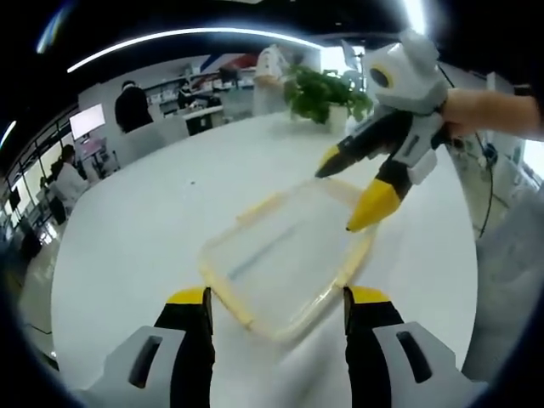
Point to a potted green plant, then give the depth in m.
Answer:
(327,93), 0.541 m

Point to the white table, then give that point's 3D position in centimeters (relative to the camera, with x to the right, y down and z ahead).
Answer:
[144, 221], at (-26.3, 3.5, 28.6)

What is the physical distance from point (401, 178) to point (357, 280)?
12.2 centimetres

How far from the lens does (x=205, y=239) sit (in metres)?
0.245

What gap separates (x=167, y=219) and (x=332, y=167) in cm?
29.1

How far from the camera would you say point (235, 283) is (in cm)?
17.9

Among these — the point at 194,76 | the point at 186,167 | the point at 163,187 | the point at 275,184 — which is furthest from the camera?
the point at 194,76

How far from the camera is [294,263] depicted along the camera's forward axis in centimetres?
19.8

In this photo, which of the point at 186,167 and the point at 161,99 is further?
the point at 161,99

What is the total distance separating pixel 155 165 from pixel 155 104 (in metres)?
2.349

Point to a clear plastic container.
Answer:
(280,255)

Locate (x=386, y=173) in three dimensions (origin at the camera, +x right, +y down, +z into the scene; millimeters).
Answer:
(89, -24, 125)

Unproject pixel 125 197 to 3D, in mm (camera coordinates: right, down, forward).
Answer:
(-436, -18, 379)

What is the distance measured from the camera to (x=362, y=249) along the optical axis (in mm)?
202

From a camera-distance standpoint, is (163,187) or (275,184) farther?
(163,187)

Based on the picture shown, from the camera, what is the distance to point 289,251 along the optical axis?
0.703 feet

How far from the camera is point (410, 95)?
0.103 meters

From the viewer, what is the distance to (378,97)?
152 millimetres

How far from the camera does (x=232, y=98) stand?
1.844 m

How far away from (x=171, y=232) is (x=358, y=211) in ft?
0.901
